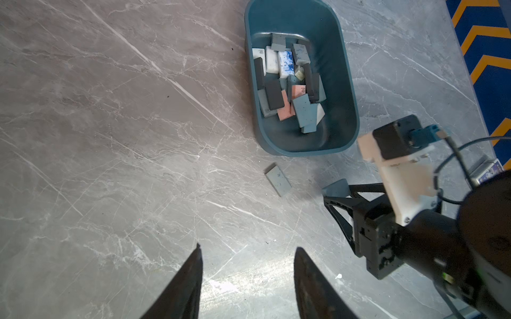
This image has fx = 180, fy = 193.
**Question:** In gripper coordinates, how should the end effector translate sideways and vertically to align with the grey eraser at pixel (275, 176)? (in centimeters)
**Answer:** It's 4.3cm right and 7.3cm down.

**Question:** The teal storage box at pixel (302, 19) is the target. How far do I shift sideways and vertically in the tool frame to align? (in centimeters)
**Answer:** Move 9.5cm right and 15.0cm up.

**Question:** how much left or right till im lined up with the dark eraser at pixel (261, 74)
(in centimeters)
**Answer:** Approximately 2.0cm right.

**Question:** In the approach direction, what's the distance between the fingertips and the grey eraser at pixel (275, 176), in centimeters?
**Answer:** Estimated 18.7cm.

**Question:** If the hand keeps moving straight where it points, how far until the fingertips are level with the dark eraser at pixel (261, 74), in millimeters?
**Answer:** Something like 258mm.

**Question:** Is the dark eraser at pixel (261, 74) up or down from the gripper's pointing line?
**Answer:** Move up.

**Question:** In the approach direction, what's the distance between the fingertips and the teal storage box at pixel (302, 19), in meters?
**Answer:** Around 0.329m to go.

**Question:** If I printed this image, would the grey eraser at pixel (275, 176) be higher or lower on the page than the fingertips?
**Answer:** The grey eraser at pixel (275, 176) is higher in the image.

